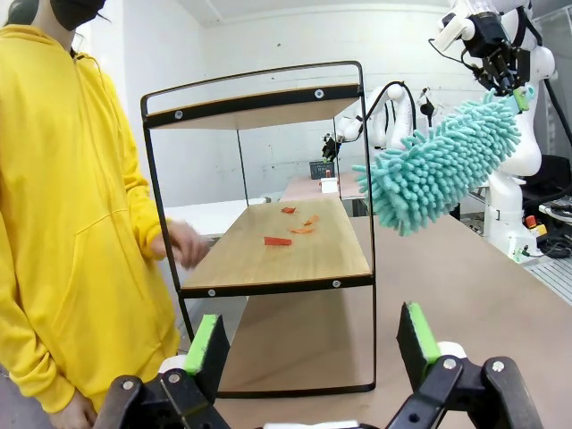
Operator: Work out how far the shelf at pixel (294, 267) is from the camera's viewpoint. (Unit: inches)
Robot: I'd say 13.5 inches.
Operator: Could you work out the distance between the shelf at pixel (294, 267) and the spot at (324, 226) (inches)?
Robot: 5.8 inches or so.
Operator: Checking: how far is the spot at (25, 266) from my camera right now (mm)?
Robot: Roughly 327 millimeters.
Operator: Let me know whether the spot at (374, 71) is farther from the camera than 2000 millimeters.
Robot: Yes
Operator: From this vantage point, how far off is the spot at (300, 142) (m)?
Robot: Roughly 3.528 meters from the viewpoint.
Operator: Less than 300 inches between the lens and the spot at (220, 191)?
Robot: Yes
